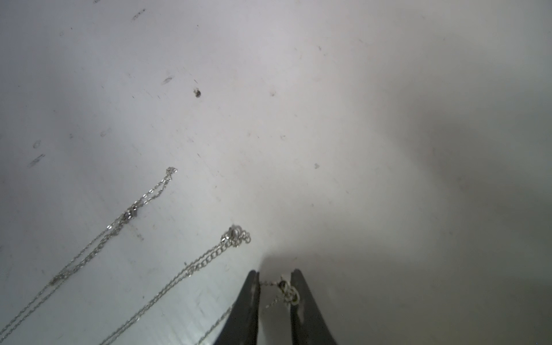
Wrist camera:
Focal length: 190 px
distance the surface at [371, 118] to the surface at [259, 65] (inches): 3.1
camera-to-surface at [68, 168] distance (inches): 4.8
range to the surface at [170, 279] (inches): 4.0
